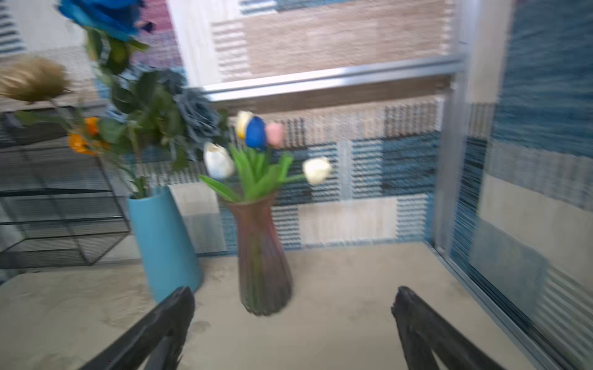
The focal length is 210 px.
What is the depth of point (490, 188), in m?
0.39
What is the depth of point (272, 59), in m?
0.44
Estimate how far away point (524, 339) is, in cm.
32.5
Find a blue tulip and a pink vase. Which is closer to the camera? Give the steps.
Blue tulip: pixel (256, 126), depth ≈ 29.6 cm
Pink vase: pixel (264, 271), depth ≈ 35.9 cm
Comparison: 29.6 < 35.9
Answer: blue tulip
